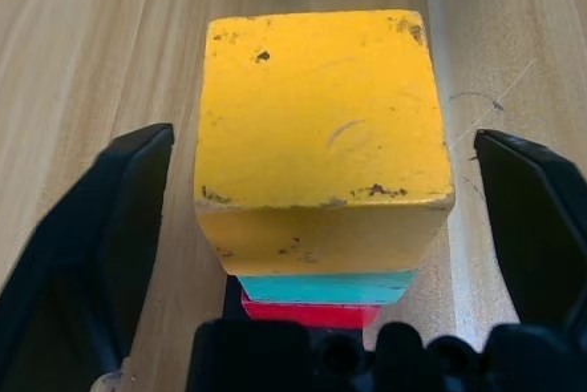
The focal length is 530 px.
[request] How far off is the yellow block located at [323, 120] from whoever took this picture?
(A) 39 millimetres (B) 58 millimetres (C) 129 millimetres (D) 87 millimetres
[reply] (D) 87 millimetres
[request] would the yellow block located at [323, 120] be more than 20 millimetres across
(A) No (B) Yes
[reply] (B) Yes
